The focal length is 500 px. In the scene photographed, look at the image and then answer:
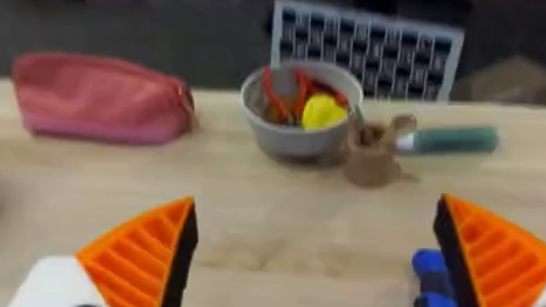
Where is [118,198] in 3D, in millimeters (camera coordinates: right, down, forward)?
(-180, 53, 599)

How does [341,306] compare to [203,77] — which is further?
[203,77]

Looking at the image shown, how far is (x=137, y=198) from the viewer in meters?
0.597

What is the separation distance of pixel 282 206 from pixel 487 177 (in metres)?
0.252

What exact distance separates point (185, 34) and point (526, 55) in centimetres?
177.6

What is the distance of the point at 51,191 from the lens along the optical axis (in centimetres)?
61.6

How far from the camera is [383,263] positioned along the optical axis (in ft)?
1.657

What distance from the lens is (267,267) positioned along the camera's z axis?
0.510 meters

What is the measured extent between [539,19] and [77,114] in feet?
8.748

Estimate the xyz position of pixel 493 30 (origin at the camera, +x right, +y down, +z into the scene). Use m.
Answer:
(1.145, -0.637, 2.560)

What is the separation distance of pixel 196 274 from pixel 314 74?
0.309 meters

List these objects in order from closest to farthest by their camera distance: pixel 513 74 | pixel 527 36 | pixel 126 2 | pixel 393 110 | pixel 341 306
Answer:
pixel 341 306 → pixel 393 110 → pixel 513 74 → pixel 527 36 → pixel 126 2

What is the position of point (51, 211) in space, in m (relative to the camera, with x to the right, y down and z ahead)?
(-0.252, 0.067, 0.590)

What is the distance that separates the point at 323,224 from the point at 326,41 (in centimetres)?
120.2

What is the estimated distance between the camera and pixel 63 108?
67.3 centimetres

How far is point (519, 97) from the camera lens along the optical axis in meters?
2.023

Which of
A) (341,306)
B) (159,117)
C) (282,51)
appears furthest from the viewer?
(282,51)

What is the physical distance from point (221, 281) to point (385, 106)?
0.357 meters

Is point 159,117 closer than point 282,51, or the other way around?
point 159,117

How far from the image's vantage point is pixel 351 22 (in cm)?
159.7

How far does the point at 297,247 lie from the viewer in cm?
52.8

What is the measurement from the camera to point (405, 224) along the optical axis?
0.543m

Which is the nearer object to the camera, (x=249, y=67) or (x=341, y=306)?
(x=341, y=306)
